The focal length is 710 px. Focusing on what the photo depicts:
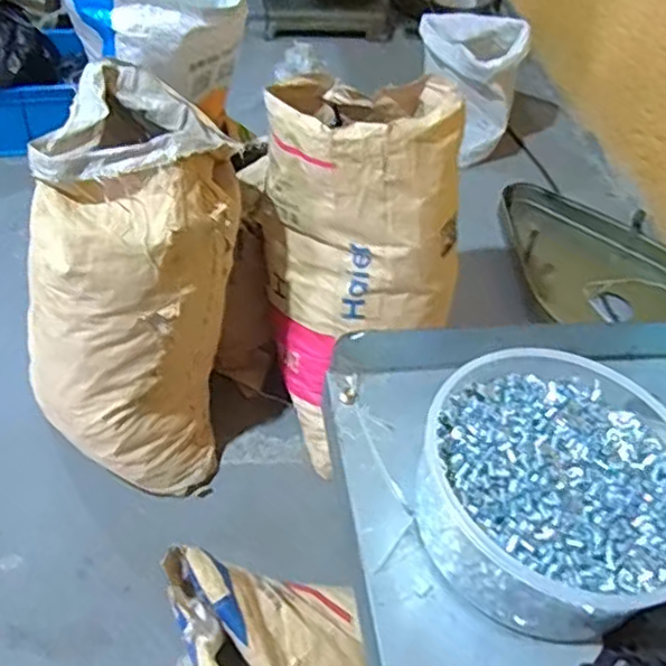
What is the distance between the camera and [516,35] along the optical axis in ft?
6.39

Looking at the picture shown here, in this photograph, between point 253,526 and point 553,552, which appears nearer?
point 553,552

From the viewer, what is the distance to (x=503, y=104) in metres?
1.94

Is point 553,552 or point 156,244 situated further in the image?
point 156,244

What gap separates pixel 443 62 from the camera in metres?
2.00

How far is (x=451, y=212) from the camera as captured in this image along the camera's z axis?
1186mm

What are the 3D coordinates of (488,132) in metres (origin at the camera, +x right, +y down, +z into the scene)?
(0.437, -0.566, 1.995)

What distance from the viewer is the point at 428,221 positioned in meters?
1.15

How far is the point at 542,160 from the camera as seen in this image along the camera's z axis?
7.033 ft

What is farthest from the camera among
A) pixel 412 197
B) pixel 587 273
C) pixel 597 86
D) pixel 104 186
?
pixel 597 86

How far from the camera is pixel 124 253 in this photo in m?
0.98

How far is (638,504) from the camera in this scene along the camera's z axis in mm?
394

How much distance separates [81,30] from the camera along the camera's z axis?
139.3 cm

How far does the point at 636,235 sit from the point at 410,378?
1514mm

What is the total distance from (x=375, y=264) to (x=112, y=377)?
45.6 centimetres

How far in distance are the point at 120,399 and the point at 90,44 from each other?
30.43 inches

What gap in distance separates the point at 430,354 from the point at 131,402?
0.77m

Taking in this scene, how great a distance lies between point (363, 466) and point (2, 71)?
171.9 centimetres

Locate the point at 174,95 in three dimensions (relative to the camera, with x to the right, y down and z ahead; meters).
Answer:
(-0.274, -0.410, 1.189)

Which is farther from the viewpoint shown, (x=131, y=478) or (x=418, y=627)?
(x=131, y=478)

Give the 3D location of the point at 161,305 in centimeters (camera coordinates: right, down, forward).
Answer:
(-26.0, -4.3, 106.4)

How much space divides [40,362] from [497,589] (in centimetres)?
102.9

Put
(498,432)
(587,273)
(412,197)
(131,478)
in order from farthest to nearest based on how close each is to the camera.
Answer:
(587,273), (131,478), (412,197), (498,432)
